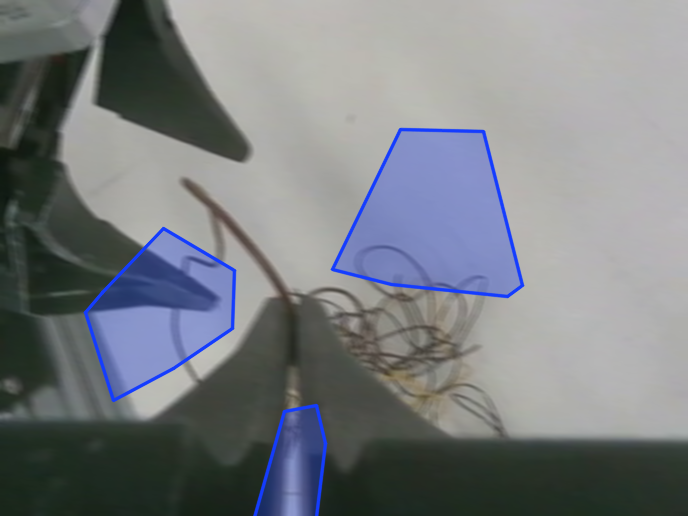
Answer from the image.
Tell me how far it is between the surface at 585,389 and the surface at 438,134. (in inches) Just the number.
8.7

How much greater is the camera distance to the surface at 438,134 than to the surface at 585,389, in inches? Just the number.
2.8

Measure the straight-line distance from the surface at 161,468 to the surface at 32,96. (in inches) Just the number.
7.8

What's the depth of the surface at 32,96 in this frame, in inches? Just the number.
7.8

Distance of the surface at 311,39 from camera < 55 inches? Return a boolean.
true

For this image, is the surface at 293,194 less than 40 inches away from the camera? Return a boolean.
true

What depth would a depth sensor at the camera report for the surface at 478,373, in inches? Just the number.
18.6

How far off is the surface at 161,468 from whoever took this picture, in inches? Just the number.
1.3

